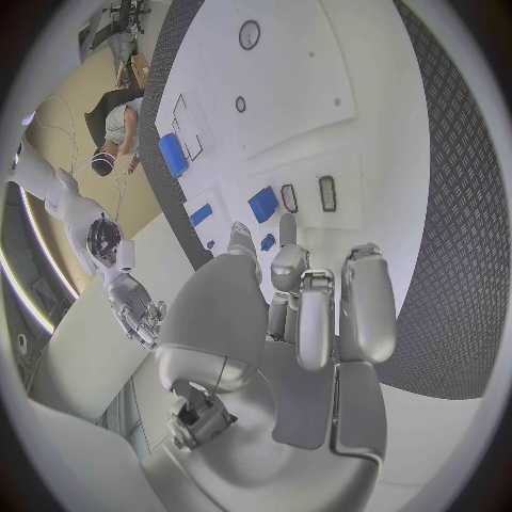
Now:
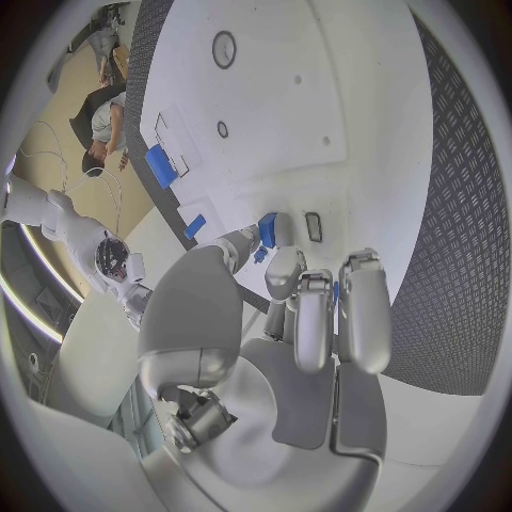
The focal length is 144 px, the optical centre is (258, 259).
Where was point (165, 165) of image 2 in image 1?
[178, 153]
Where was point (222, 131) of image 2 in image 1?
[240, 106]
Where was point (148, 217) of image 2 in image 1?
[153, 223]
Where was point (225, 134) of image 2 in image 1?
[243, 109]
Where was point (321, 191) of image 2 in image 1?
[334, 152]
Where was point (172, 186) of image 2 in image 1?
[181, 179]
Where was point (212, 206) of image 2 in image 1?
[221, 193]
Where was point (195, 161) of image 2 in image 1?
[209, 143]
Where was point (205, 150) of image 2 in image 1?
[220, 132]
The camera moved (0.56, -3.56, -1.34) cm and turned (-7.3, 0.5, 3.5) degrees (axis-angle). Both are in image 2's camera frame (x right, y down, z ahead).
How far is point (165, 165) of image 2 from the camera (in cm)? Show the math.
In image 1: (178, 153)
Lens distortion: too large to triangulate
Estimated depth ~ 18.5 cm
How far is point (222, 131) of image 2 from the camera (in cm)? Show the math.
In image 1: (240, 106)
Lens distortion: too large to triangulate
Estimated depth ~ 10.1 cm
